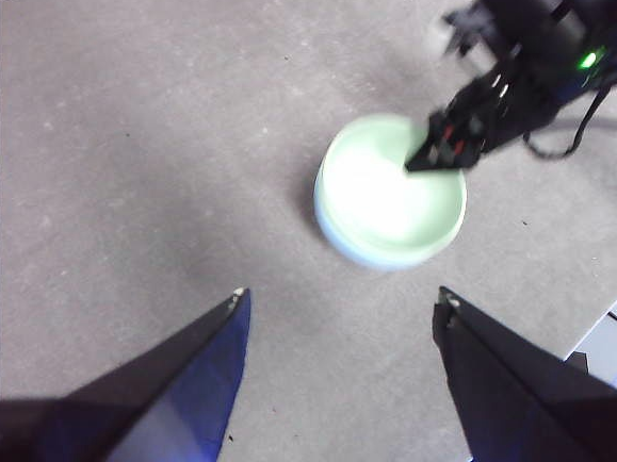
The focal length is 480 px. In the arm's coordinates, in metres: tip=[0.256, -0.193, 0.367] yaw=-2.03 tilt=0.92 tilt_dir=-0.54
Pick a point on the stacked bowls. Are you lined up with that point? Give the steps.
Stacked bowls: pixel (389, 191)
Going straight down, the gripper lands at: (305, 447)
Gap right in the image ≈ 0.074 m
Gap up in the image ≈ 0.224 m
Image right, in the arm's axes = (cos(yaw), sin(yaw)) = (cos(-2.03), sin(-2.03)) = (-0.443, -0.896)
Image up, in the arm's axes = (-sin(yaw), cos(yaw)) = (0.896, -0.443)
Move = gap right × image right + gap up × image up = 0.074 × (-0.443, -0.896) + 0.224 × (0.896, -0.443) = (0.168, -0.166) m
Target = tip + move = (0.256, -0.193) + (0.168, -0.166) = (0.424, -0.359) m
Length of the move = √(0.168² + (-0.166)²) = 0.236 m
Lined up (within 0.02 m)? 0.236 ≥ 0.02, so no
